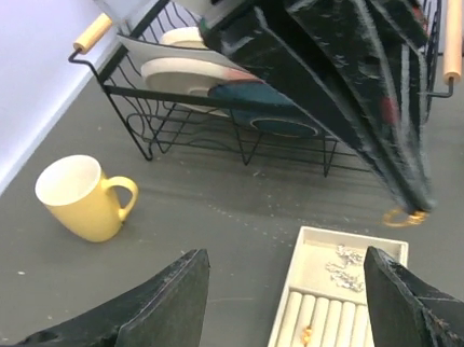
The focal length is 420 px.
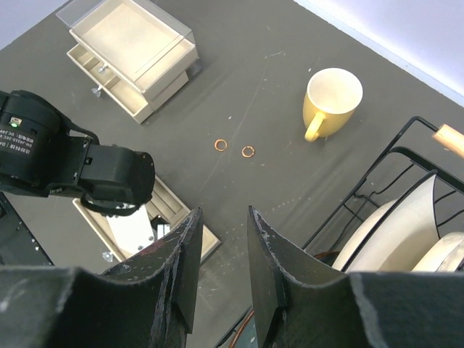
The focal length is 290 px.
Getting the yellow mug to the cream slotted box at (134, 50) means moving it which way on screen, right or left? Left
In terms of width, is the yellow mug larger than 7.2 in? No
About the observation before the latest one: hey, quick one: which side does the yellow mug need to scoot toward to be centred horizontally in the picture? Right
